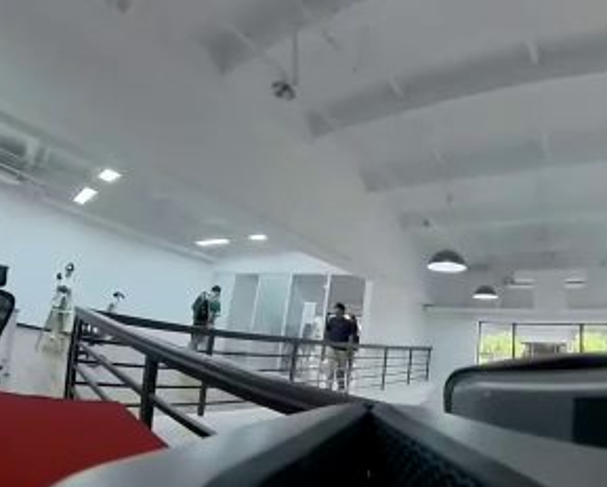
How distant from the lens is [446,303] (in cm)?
596.2

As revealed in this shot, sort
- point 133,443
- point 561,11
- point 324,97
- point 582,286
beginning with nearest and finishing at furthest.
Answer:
point 133,443, point 561,11, point 324,97, point 582,286

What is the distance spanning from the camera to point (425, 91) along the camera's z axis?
2.95m

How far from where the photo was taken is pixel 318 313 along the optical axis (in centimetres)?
537.1

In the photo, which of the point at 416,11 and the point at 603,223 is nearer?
the point at 416,11

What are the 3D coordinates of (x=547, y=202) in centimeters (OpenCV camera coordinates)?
(381.4, -66.5, 407.9)

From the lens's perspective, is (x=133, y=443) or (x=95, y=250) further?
(x=95, y=250)

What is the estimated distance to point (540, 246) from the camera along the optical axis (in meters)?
4.80

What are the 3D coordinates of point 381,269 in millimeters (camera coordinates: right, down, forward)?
(1282, 443, 5130)

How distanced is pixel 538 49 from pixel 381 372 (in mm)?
5165

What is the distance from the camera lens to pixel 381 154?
4239 millimetres

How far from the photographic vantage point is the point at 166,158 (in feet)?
8.77

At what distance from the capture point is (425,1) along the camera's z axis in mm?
2045

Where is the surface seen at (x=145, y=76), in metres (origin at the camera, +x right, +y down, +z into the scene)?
(-1.390, -1.414, 2.478)

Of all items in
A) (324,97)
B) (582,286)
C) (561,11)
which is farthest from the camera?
(582,286)

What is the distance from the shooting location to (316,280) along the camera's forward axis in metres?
5.53

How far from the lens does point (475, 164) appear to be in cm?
381.1

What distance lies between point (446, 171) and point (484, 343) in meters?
3.57

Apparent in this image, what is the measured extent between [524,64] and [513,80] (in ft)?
0.69

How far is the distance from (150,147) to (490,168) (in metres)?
3.92

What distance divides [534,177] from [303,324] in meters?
4.37

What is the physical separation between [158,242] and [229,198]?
3.67 meters
